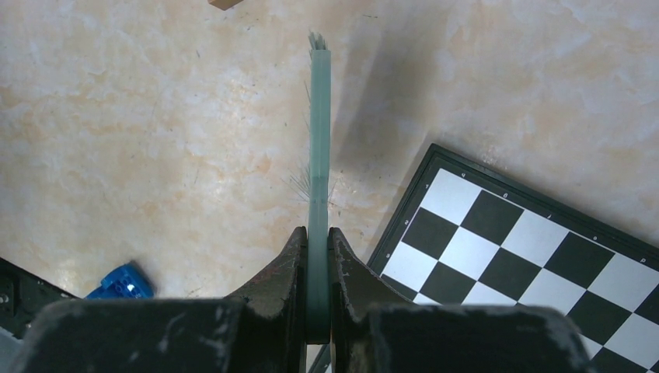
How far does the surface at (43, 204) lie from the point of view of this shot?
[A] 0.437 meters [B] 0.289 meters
[A]

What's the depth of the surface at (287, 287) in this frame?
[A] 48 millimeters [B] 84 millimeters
[B]

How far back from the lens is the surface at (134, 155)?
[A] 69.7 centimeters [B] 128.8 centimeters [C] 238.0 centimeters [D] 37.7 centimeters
[D]

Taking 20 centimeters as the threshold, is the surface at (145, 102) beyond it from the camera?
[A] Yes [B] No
[A]

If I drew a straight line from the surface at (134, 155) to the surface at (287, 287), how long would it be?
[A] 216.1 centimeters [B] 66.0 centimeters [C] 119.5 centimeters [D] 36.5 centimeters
[D]

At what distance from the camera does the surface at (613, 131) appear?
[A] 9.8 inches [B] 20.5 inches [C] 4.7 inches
[A]

